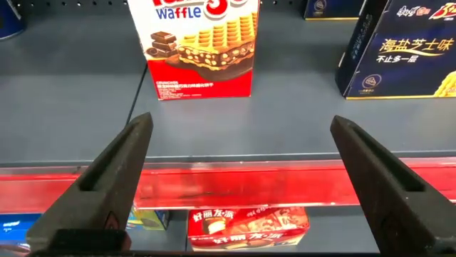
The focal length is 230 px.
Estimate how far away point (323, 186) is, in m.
0.201
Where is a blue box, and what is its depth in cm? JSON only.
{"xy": [399, 46], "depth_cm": 20.2}
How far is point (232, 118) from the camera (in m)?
0.232
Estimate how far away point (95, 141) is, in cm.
21.5
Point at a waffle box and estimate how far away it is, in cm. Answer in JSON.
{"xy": [201, 46], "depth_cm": 20.3}
